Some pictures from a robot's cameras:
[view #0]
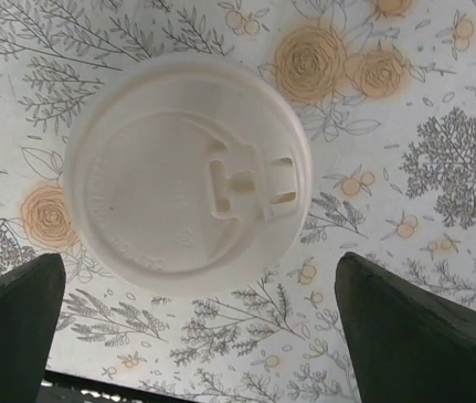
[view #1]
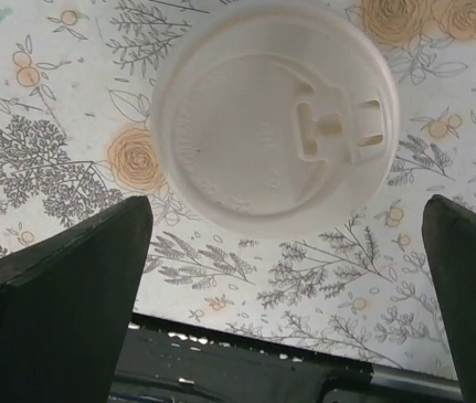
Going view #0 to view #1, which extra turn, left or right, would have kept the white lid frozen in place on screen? Right.
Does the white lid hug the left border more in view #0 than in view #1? Yes.
